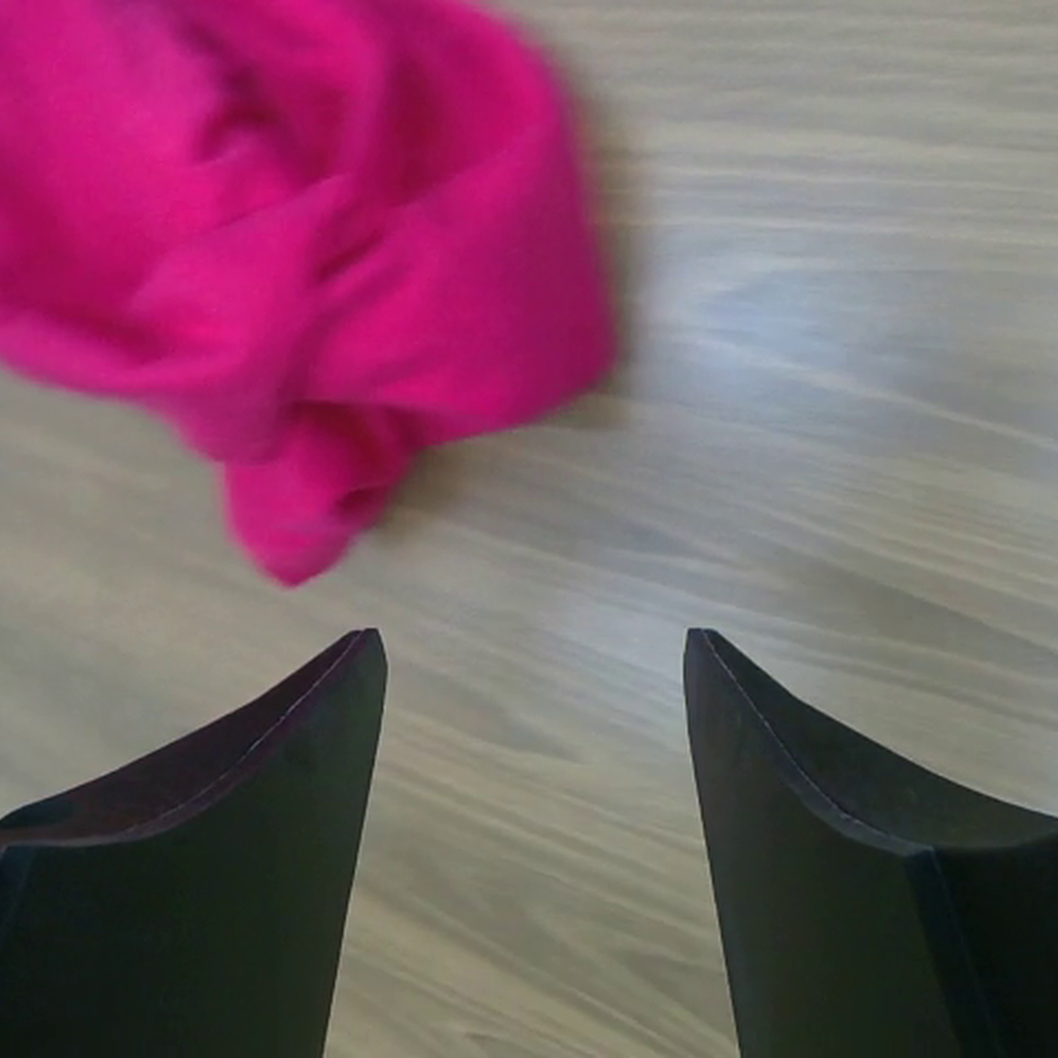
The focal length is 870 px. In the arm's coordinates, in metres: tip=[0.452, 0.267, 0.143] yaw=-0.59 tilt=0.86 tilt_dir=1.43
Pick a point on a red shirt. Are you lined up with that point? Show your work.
Red shirt: pixel (274, 221)
Going straight down, the gripper lands at: (727, 554)
Error right in the image ≈ -0.090 m
Error up in the image ≈ 0.089 m
Image right, in the arm's axes = (cos(yaw), sin(yaw)) = (cos(-0.59), sin(-0.59)) = (0.831, -0.556)
Image up, in the arm's axes = (-sin(yaw), cos(yaw)) = (0.556, 0.831)
Move = error right · image right + error up · image up = -0.090 · (0.831, -0.556) + 0.089 · (0.556, 0.831) = (-0.025, 0.124) m
Target = tip + move = (0.452, 0.267) + (-0.025, 0.124) = (0.427, 0.391) m
Distance to move = √((-0.025)² + 0.124²) = 0.126 m
Lined up (within 0.02 m)? 0.126 ≥ 0.02, so no
